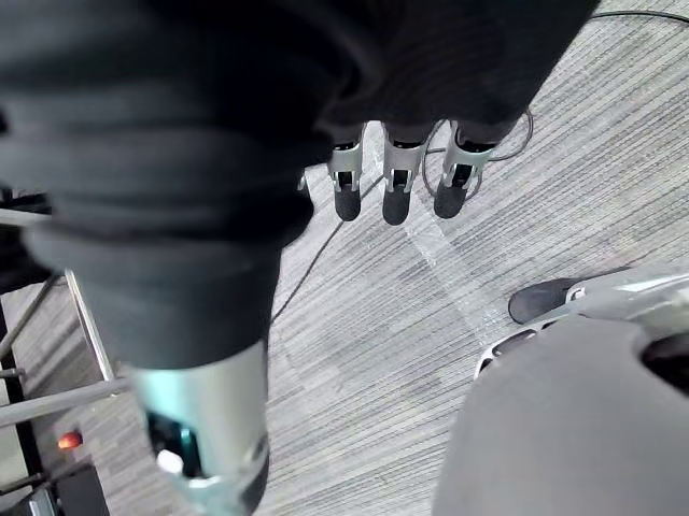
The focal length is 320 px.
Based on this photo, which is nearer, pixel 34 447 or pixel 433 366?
pixel 433 366

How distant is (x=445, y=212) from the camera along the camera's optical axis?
171mm

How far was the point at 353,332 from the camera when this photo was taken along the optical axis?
0.641 meters

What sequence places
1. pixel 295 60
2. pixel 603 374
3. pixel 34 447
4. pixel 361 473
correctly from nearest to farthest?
pixel 295 60, pixel 603 374, pixel 361 473, pixel 34 447

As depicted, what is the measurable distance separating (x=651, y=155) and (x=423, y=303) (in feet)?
1.257

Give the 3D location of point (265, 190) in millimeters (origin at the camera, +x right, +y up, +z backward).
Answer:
(-12, 13, -53)

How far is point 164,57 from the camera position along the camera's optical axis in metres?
0.039

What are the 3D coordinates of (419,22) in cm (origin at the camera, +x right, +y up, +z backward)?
(1.6, 4.7, -6.1)

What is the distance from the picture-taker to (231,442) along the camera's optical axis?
0.066m

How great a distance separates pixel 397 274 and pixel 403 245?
0.054 metres

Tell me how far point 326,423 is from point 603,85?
745 millimetres

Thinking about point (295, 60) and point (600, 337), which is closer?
point (295, 60)

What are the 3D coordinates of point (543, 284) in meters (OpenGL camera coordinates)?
(0.319, -0.022, -0.502)

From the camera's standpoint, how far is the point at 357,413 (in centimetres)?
64.2

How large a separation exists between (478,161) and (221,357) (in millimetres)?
127

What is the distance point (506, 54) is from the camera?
0.070m

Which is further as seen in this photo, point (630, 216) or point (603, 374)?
point (630, 216)

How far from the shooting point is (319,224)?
66.2 centimetres

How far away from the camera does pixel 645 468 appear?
80mm

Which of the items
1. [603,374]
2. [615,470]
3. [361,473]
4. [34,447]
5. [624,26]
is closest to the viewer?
[615,470]

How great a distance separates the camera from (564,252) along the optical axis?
0.490 metres

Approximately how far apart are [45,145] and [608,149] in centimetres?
62.5

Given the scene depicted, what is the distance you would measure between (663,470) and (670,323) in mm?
101
